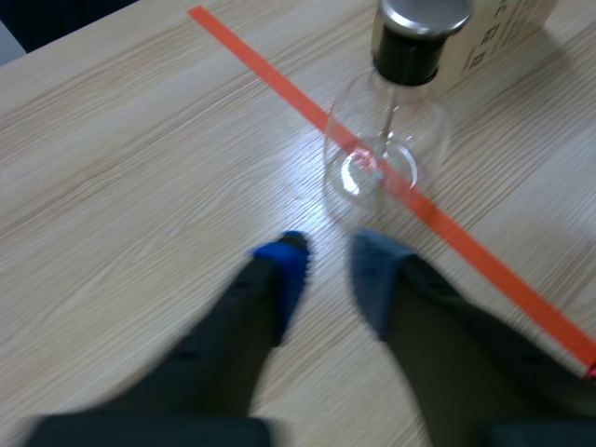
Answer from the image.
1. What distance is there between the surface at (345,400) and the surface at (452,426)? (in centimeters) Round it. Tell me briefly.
Best guess: 19 cm.
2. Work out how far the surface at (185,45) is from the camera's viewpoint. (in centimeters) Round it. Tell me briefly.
Roughly 41 cm.
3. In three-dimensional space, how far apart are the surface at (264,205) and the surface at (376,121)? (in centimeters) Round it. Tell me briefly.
12 cm or so.
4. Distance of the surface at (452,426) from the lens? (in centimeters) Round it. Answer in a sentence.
It's about 8 cm away.
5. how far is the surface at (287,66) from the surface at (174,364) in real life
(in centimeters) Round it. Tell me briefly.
38 cm
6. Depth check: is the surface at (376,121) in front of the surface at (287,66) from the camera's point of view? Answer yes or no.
yes
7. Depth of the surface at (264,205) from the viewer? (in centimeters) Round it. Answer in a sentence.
The camera is 32 cm from the surface at (264,205).
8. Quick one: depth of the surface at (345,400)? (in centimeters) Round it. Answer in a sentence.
The depth is 25 cm.
